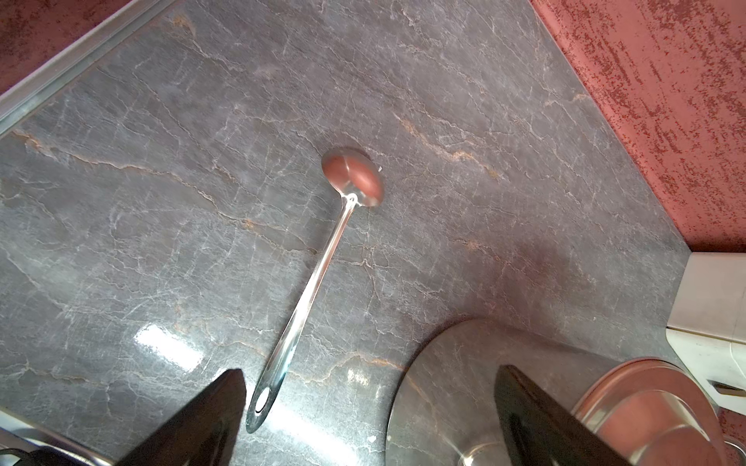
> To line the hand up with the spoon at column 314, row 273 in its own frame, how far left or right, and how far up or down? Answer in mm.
57 millimeters to the left, 69 millimeters down
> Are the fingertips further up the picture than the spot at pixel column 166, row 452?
yes
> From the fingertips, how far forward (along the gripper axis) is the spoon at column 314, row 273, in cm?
15.8 centimeters
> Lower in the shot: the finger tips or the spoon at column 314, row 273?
the finger tips
